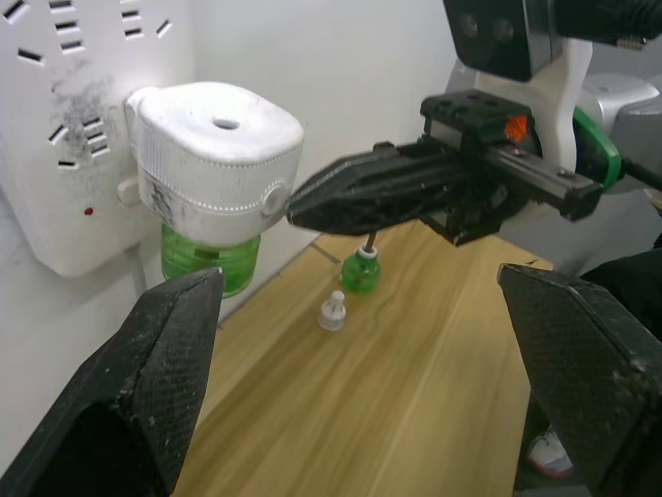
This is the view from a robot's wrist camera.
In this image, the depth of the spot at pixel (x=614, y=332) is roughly 6.6 cm.
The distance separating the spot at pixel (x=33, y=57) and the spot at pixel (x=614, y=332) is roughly 16.8 cm.
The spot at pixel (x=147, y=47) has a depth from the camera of 15.5 cm.
